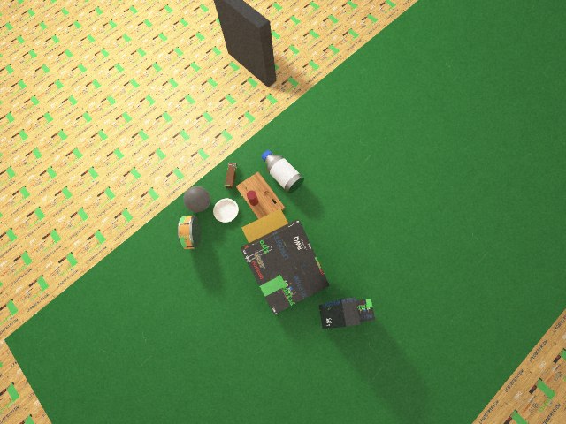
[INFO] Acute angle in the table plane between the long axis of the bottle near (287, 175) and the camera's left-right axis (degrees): 49
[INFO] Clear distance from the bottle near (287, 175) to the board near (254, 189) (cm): 2.2
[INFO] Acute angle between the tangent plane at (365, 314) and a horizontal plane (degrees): 0
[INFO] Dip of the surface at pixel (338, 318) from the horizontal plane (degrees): 71
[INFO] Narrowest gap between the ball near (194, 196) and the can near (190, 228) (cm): 1.6
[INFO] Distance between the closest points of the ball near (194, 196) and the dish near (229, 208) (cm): 1.4
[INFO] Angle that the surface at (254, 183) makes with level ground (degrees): 0
